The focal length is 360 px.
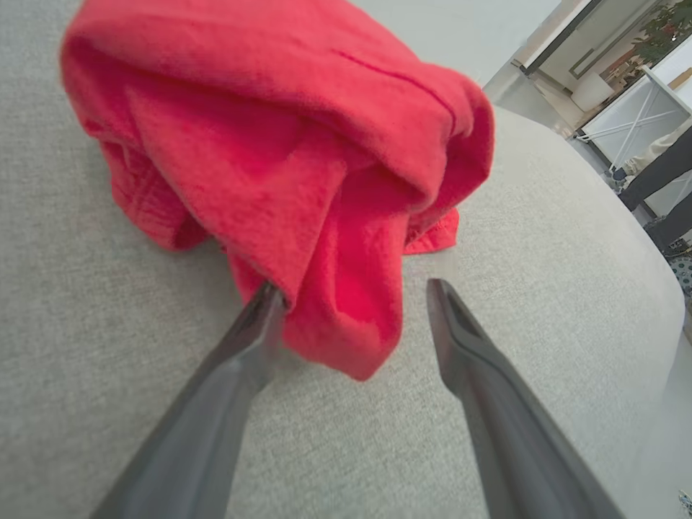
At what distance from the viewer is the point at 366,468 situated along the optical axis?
13.5cm

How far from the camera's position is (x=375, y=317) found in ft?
0.34

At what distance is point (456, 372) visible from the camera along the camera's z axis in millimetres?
83

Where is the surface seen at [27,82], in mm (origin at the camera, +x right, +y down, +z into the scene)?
(-146, -81, 154)

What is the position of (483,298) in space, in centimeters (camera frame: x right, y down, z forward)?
(9.0, 2.6, 23.4)

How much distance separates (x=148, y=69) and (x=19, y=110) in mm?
117

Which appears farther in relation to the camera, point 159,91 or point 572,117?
point 572,117

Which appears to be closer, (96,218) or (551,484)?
(551,484)

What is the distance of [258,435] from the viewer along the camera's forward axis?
0.399 feet

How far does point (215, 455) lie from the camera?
0.06 metres

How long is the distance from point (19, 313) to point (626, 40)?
506.8cm

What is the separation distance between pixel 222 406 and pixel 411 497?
106 millimetres

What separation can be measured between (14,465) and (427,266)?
19.9 cm

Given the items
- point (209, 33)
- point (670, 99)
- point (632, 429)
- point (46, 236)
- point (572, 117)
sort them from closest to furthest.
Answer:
point (209, 33)
point (46, 236)
point (632, 429)
point (670, 99)
point (572, 117)

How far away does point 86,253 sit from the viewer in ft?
0.42

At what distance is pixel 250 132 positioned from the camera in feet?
0.30

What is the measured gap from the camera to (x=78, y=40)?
76 millimetres

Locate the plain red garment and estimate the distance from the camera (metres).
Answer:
(285, 130), 0.093 metres
